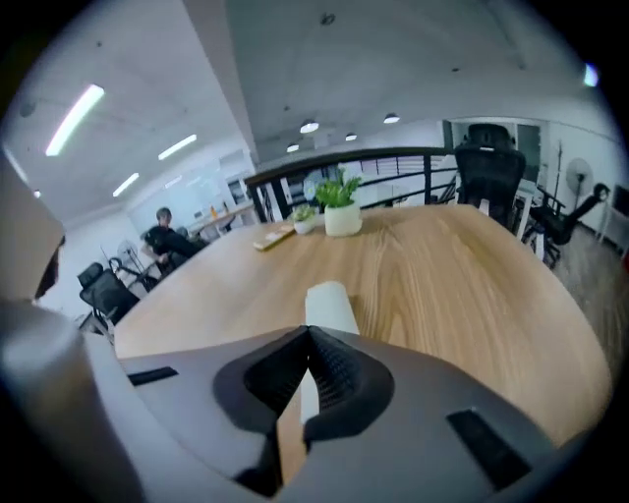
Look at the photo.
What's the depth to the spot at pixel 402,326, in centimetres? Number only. 16.1
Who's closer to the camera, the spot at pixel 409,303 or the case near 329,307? case near 329,307
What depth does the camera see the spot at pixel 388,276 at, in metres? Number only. 0.239
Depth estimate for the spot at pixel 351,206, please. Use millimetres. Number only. 372
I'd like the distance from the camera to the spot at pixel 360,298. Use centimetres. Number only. 22.0
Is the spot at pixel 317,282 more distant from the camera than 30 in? no
